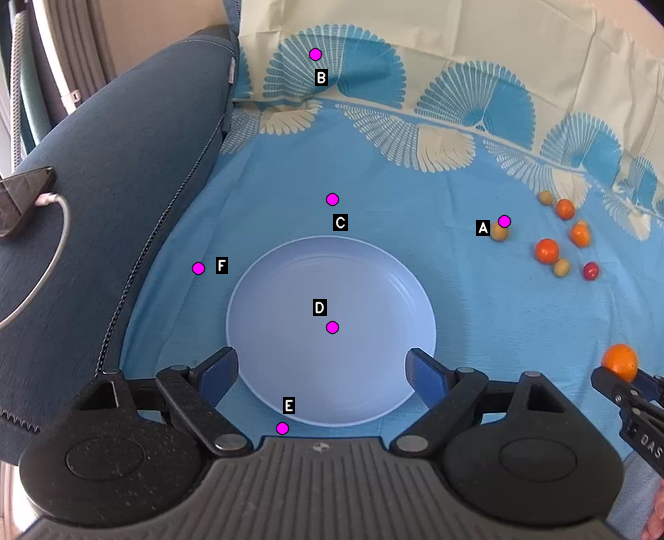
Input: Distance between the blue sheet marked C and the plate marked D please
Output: about 178 millimetres
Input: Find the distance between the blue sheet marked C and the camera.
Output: about 391 millimetres
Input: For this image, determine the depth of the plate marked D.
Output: about 293 millimetres
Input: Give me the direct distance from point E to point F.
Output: about 193 millimetres
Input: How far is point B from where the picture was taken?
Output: about 424 millimetres
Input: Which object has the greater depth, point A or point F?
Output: point A
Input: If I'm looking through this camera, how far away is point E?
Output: about 240 millimetres
